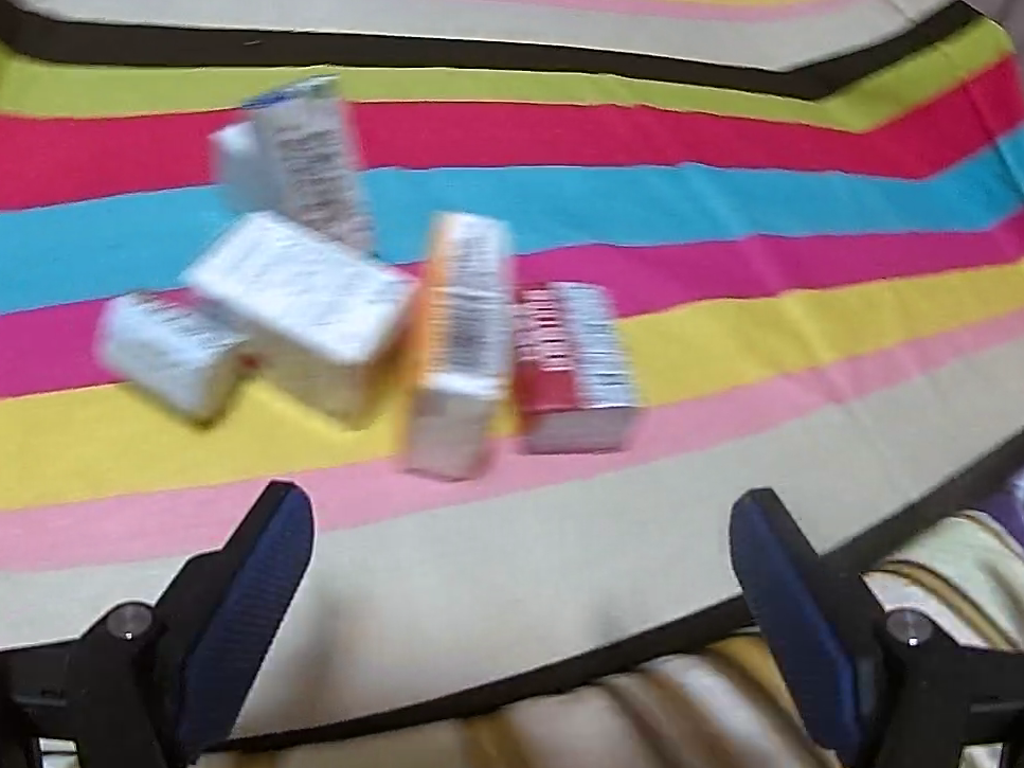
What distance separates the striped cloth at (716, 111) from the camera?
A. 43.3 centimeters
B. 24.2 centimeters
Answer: A
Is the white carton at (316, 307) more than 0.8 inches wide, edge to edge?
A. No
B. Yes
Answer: B
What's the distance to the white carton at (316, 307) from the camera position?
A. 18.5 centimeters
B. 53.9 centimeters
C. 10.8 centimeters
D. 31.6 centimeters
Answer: A
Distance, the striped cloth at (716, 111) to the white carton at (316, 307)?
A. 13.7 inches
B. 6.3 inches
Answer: A
